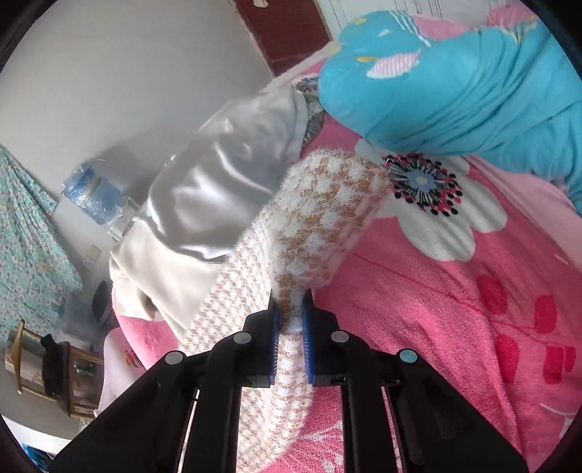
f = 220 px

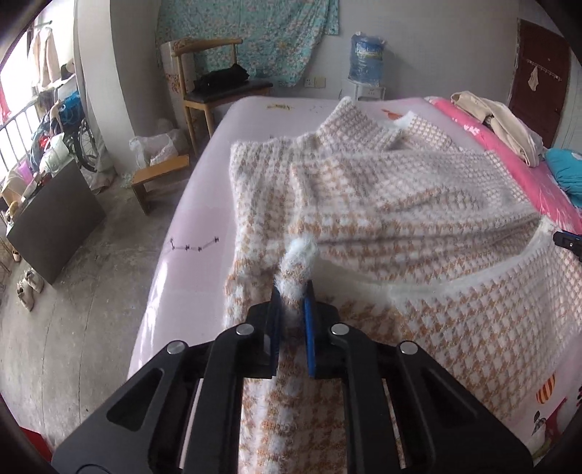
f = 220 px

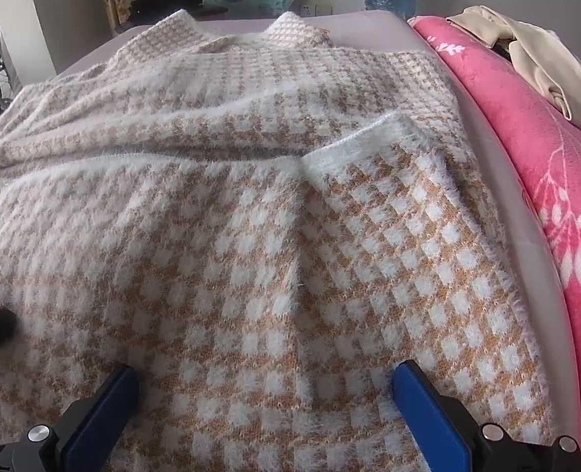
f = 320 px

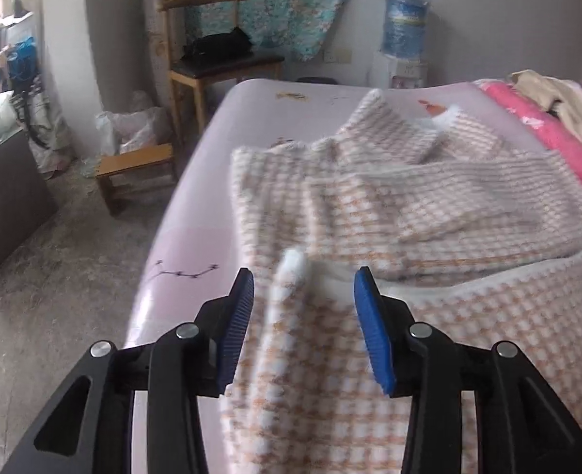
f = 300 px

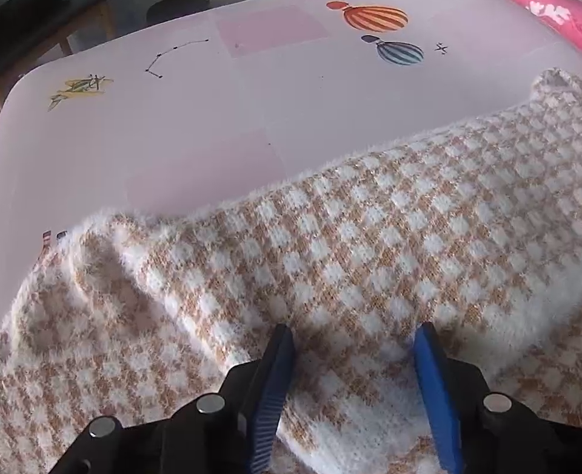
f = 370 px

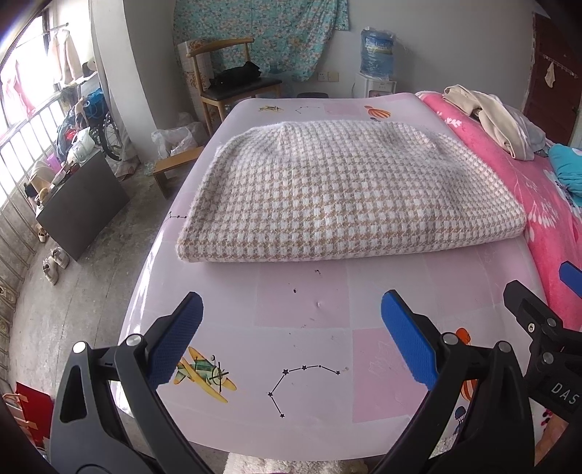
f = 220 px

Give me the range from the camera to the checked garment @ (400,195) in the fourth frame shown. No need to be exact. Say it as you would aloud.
twenty-six centimetres
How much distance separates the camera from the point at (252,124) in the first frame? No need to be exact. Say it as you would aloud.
thirty-six centimetres
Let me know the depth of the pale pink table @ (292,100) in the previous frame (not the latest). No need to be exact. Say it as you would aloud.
twenty-five centimetres
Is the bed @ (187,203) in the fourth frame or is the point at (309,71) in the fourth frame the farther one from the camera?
the point at (309,71) in the fourth frame
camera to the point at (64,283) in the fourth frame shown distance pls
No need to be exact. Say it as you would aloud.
seventy-six centimetres
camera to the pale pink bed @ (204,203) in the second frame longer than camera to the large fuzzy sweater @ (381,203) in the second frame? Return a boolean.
true
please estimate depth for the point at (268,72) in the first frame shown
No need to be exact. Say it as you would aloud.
two hundred five centimetres
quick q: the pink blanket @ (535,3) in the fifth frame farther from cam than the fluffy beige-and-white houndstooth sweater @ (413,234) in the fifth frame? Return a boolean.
true
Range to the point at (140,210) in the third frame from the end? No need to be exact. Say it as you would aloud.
one hundred one centimetres
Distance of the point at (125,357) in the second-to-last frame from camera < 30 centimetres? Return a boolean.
true
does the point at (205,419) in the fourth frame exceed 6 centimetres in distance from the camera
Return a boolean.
true
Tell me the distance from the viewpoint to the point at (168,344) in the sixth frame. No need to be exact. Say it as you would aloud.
seven centimetres
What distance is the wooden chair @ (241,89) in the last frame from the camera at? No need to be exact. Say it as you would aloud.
ninety-eight centimetres
